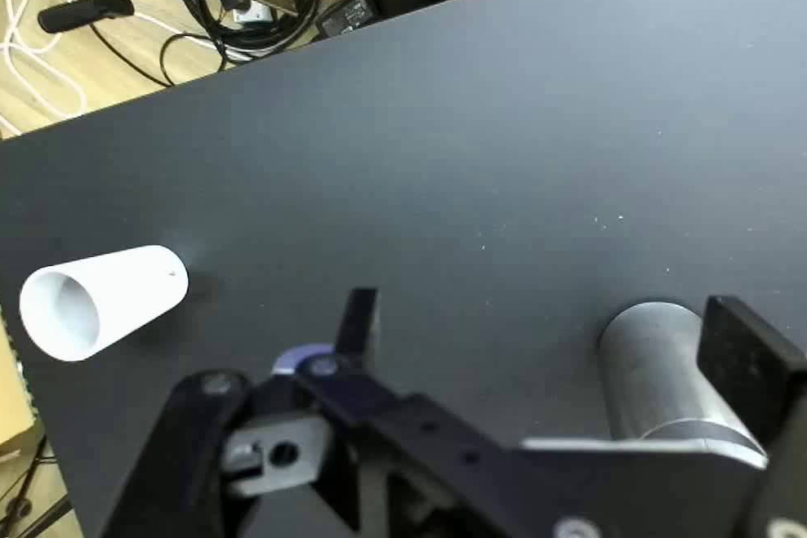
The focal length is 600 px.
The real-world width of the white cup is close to 0.081 metres.
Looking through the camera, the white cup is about 0.517 metres away.
